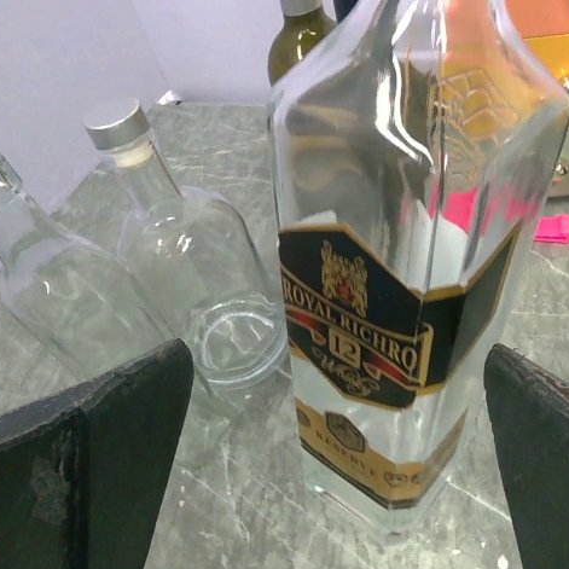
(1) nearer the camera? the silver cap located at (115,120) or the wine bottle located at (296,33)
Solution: silver cap
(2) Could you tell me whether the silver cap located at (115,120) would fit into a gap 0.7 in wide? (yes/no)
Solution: No
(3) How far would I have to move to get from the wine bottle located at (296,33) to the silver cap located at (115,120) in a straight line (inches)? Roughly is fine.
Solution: 6
